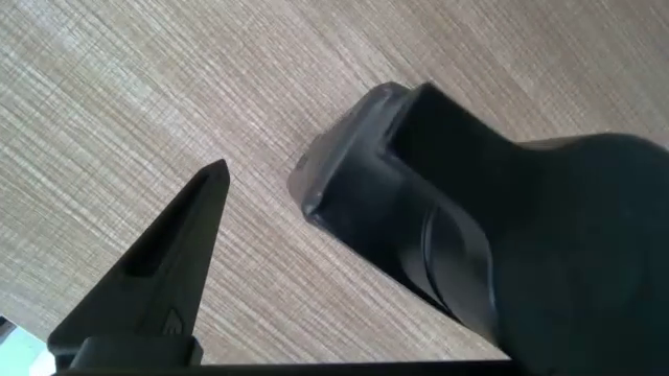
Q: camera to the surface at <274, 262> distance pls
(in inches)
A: 7.2
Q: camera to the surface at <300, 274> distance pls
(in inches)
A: 7.4
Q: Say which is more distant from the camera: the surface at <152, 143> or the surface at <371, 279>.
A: surface at <371, 279>
